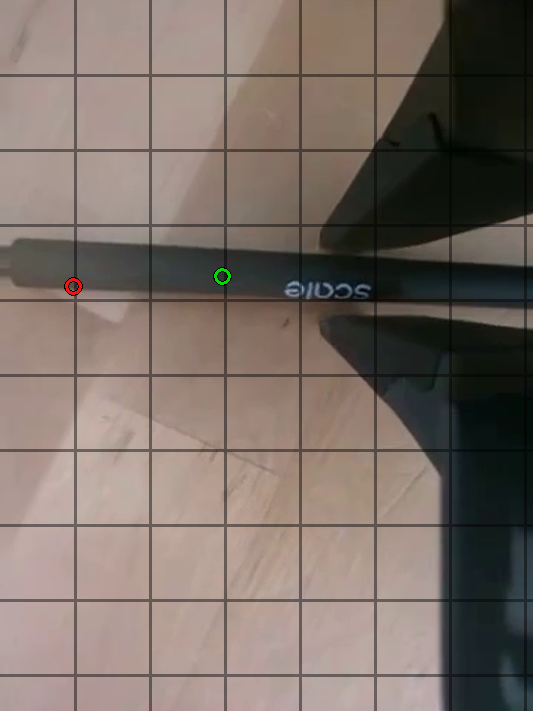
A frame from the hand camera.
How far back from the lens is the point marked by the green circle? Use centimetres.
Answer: 9.1 cm
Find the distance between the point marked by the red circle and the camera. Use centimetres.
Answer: 9.4 cm
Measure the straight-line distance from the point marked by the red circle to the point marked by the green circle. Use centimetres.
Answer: 3.0 cm
